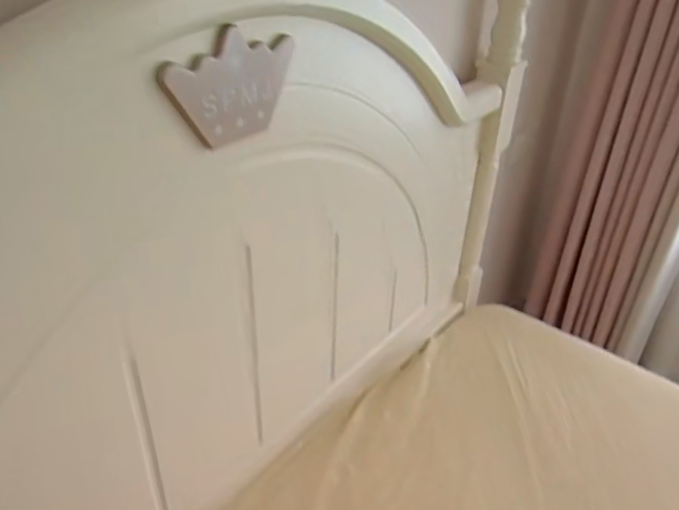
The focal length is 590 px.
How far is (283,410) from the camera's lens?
3.419 ft

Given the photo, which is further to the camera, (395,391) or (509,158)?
(509,158)

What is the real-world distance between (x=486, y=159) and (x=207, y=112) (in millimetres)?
875

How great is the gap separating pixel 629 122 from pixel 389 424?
1.121 metres

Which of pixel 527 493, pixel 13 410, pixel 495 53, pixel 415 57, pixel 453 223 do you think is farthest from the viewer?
pixel 453 223

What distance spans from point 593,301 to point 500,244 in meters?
0.369

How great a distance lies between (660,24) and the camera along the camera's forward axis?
1547 mm

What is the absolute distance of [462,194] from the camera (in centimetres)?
137.7

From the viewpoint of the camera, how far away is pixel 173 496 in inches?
34.69

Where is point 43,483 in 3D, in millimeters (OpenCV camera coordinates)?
(-365, 282, 726)

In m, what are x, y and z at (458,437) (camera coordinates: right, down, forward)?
(0.240, 0.367, 1.189)

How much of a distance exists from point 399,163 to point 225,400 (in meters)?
0.516

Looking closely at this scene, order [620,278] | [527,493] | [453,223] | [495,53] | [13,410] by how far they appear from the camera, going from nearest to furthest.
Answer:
[13,410]
[527,493]
[495,53]
[453,223]
[620,278]

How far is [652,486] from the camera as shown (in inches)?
42.64

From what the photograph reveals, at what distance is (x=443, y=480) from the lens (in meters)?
1.106

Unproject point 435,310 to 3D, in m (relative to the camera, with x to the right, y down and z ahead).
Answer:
(0.242, 0.140, 1.485)

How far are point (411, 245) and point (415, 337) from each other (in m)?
0.260

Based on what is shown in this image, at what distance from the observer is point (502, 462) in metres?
1.147

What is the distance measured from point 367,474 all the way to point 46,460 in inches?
22.58

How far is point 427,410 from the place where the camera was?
1239 mm

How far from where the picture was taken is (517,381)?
52.39 inches

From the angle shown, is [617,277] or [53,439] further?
[617,277]

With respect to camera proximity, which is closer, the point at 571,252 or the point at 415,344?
the point at 415,344
